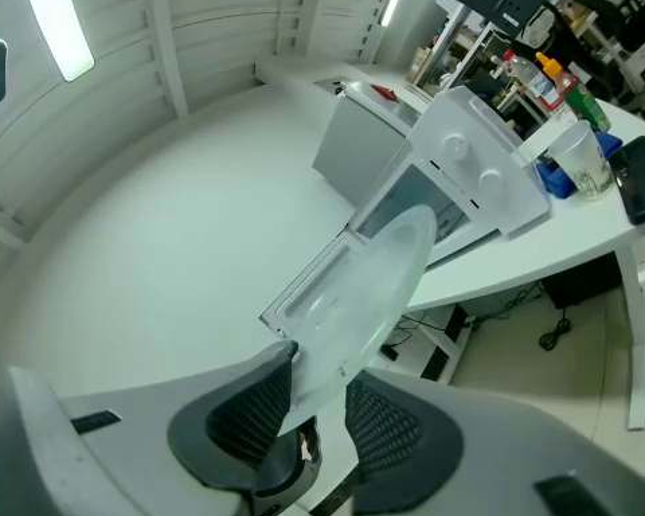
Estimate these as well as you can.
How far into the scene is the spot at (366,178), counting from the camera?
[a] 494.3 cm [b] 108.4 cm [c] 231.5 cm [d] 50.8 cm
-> [b]
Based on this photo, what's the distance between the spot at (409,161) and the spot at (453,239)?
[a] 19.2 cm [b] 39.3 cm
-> [a]
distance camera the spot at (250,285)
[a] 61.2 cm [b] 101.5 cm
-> [b]
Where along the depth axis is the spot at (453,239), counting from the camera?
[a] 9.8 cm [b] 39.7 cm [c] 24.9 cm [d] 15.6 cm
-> [b]
